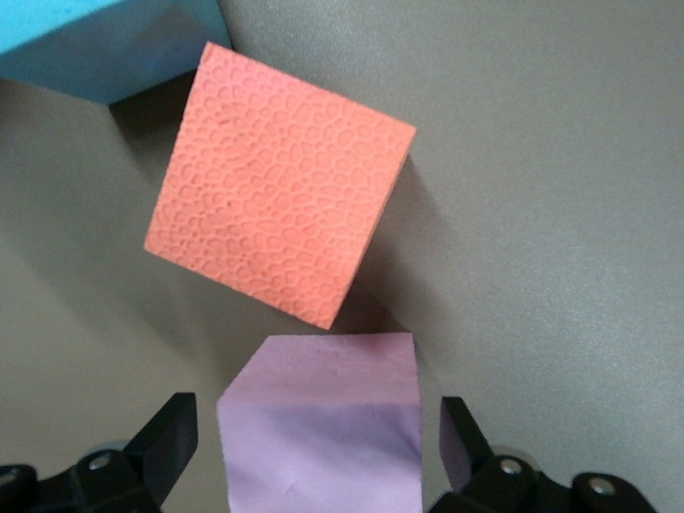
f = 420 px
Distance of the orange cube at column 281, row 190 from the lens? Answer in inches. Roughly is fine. 4
